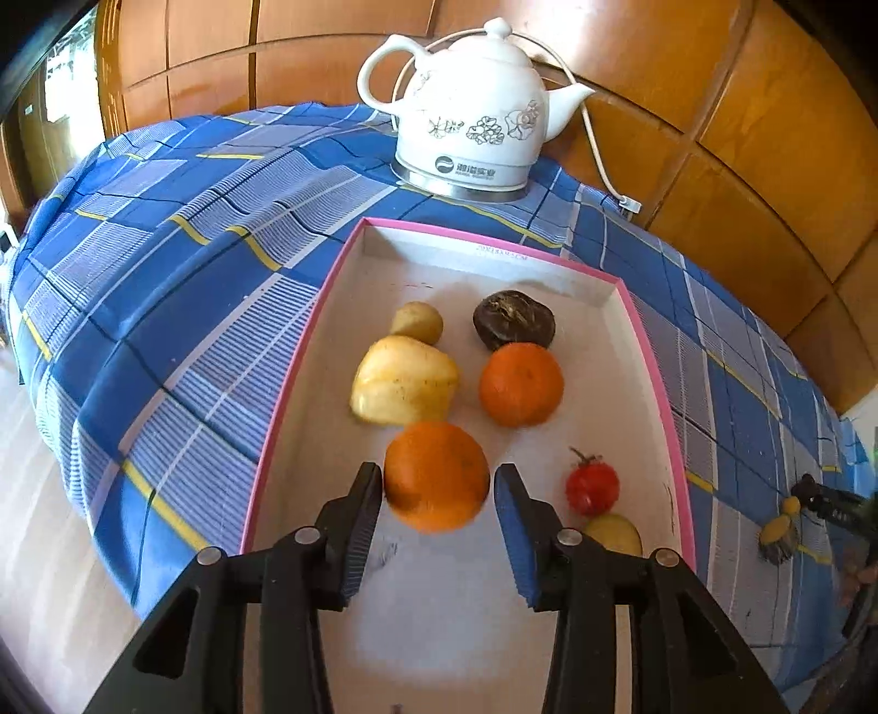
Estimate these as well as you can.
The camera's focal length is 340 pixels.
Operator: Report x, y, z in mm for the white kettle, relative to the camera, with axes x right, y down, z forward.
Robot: (30, -223, 223)
